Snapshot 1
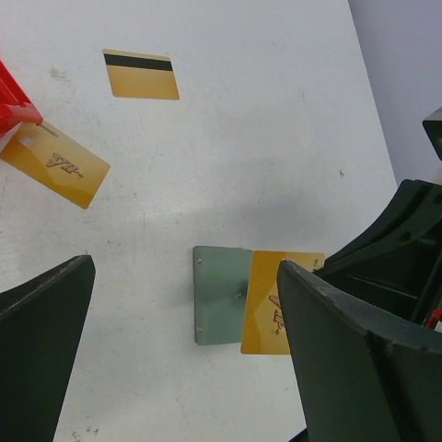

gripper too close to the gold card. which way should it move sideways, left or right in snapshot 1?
right
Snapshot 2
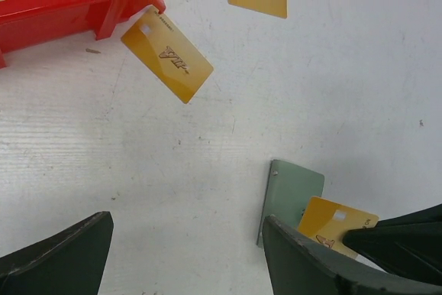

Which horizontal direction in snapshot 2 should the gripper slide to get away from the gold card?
right
